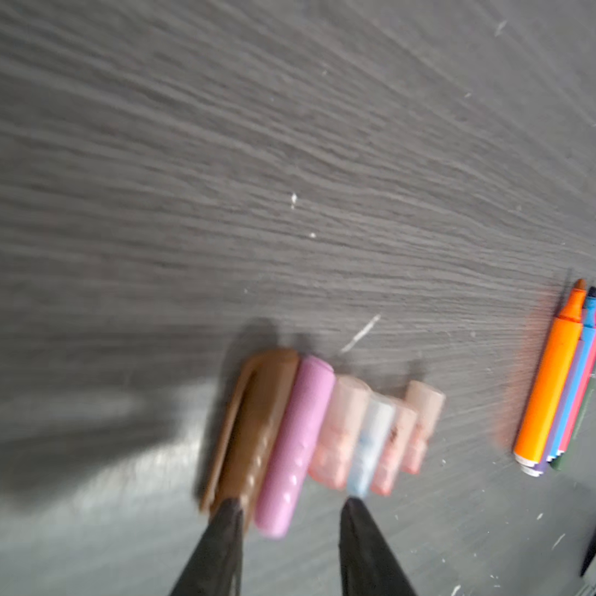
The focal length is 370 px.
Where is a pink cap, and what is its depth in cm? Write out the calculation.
Pixel: (290, 449)
Endpoints: (266, 537), (322, 360)
Size in the image = √((322 − 266)² + (537 − 360)²) = 186 px
Physical size ≈ 6.0 cm
Distance from the camera = focal length × physical size / size in the image = 370 × 6.0 / 186 = 11.9 cm
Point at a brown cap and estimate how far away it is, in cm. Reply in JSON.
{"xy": [249, 432], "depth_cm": 11.2}
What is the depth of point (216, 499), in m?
0.12
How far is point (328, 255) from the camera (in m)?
0.12
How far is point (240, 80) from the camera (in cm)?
9.2
